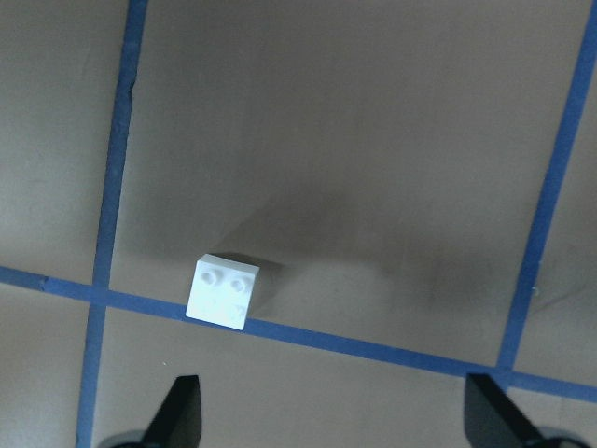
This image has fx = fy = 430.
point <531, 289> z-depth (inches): 8.8
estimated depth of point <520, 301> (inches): 8.8
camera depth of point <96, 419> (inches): 9.2
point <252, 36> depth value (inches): 8.2
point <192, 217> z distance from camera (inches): 8.6
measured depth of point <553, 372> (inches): 8.9
